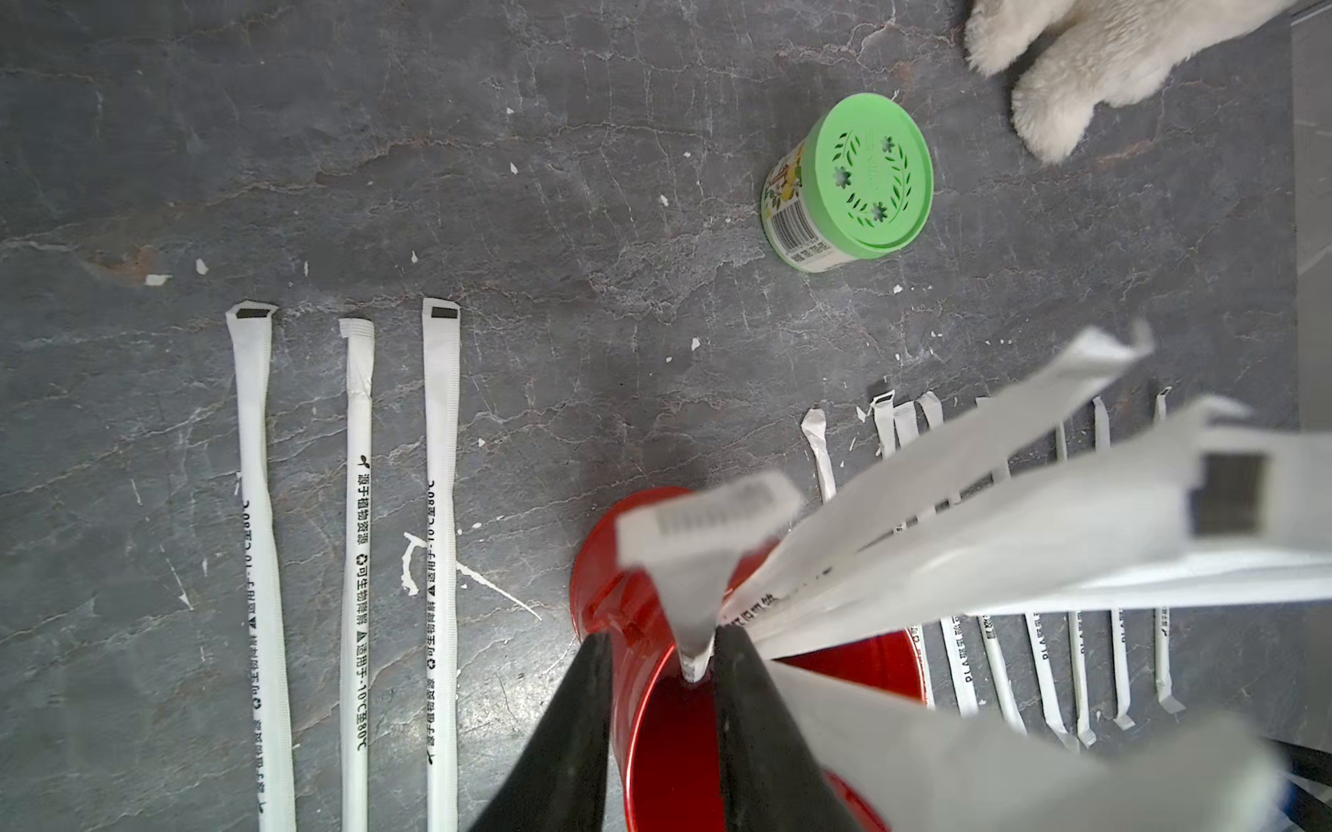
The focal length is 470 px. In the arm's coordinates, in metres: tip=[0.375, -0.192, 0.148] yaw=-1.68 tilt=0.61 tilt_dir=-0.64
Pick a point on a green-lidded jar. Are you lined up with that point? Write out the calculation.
Green-lidded jar: pixel (848, 192)
Spot straight below the gripper: (571, 526)
Error right in the image ≈ 0.115 m
Error up in the image ≈ 0.143 m
Image right, in the arm's axes = (cos(yaw), sin(yaw)) = (cos(-1.68), sin(-1.68)) = (-0.109, -0.994)
Image up, in the arm's axes = (-sin(yaw), cos(yaw)) = (0.994, -0.109)
Move = error right × image right + error up × image up = 0.115 × (-0.109, -0.994) + 0.143 × (0.994, -0.109) = (0.130, -0.130) m
Target = tip + move = (0.375, -0.192) + (0.130, -0.130) = (0.505, -0.322) m
Distance to move = √(0.130² + (-0.130)²) = 0.184 m
Lined up (within 0.02 m)? 0.184 ≥ 0.02, so no
